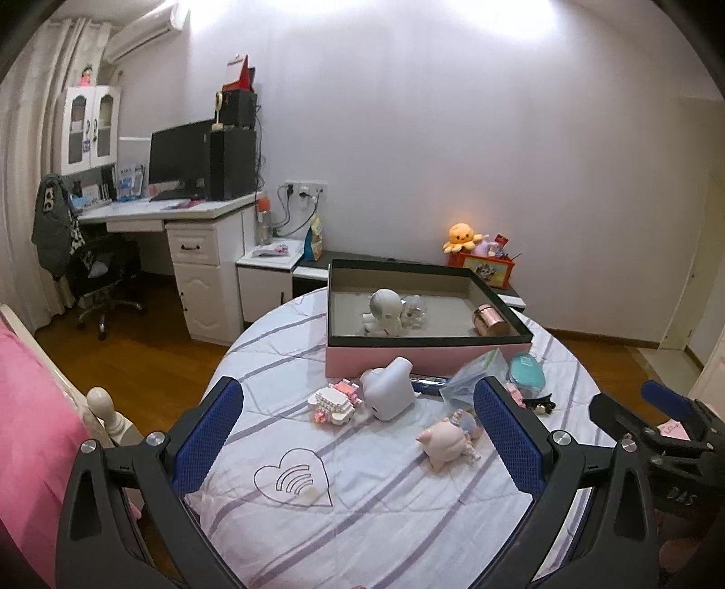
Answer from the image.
Input: Need the closer of point [311, 398] and point [530, 217] to the camera.
A: point [530, 217] B: point [311, 398]
Output: B
Input: Checking: how far is point [249, 513] from point [484, 243]?
A: 298 cm B: 145 cm
Output: B
Input: Guess how far point [189, 102] is from the lens.
A: 124 cm B: 234 cm
Output: A
Input: Estimate the distance from the camera to point [484, 243].
A: 26 cm B: 44 cm C: 132 cm D: 77 cm
Output: C
Input: Does point [249, 513] fall at a range of less than 10 cm from the camera?
A: No B: Yes
Output: A
